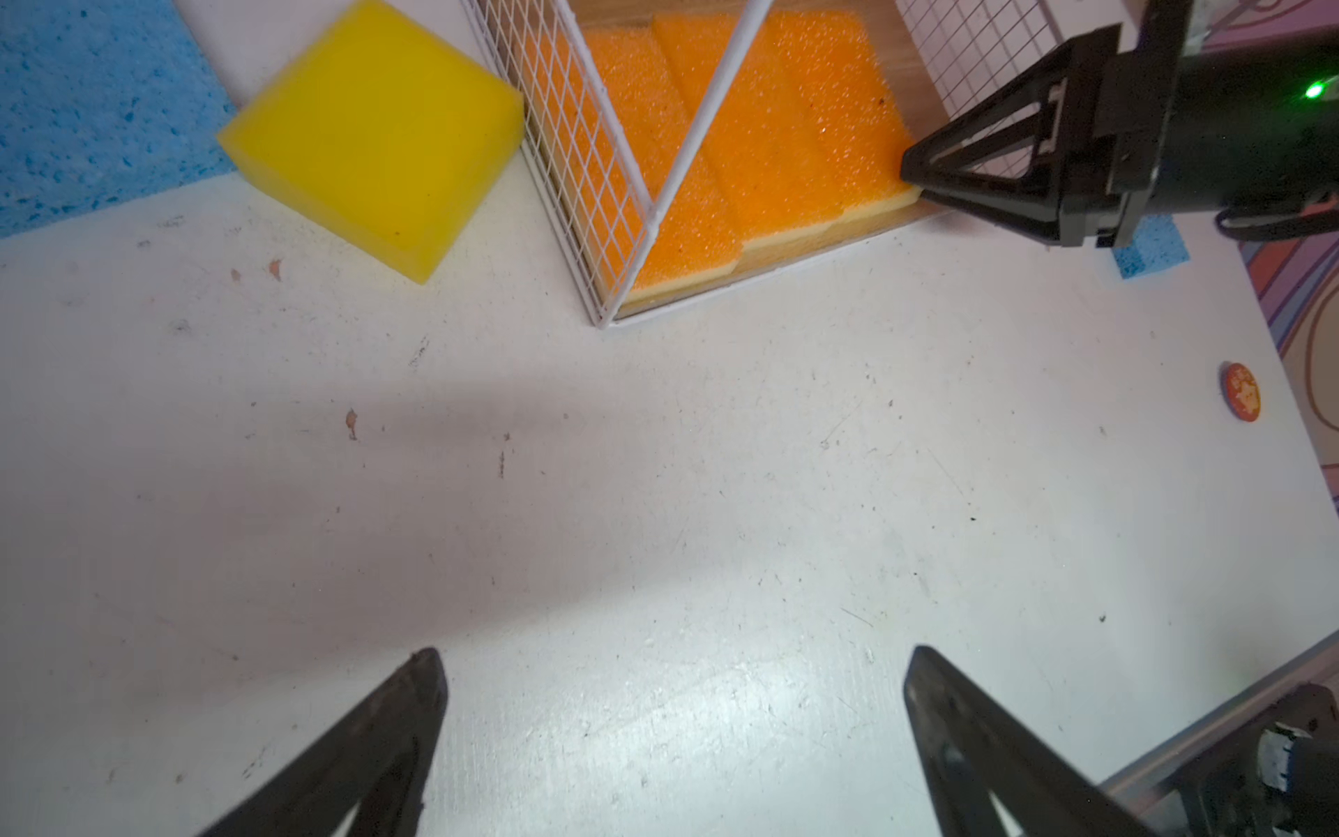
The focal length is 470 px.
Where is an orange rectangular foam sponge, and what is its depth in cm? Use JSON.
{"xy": [830, 59], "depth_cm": 26.8}
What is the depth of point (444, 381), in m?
0.194
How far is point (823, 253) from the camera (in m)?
0.280
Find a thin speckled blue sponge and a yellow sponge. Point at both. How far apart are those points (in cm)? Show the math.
Thin speckled blue sponge: pixel (118, 129), depth ~ 16.2 cm
Yellow sponge: pixel (379, 137), depth ~ 17.9 cm
Gap across the image ~ 8.0 cm
Depth gap = 17.9 - 16.2 = 1.7 cm
Straight-line distance = sqrt(gap across the image**2 + depth gap**2) = sqrt(8.0**2 + 1.7**2) = 8.2 cm
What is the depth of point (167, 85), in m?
0.170
